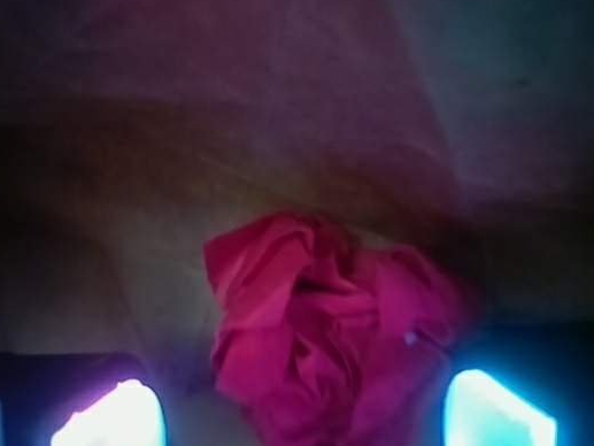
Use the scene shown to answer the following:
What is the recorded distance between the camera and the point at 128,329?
4.11 inches

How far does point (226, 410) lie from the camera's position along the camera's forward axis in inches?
3.73

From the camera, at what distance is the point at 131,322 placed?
10.5 centimetres

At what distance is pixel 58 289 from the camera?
105mm

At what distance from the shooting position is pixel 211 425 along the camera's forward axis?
0.093 m

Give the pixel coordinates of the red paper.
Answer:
[332, 337]

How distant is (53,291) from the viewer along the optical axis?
104 mm

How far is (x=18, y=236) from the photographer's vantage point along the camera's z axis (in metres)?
0.108
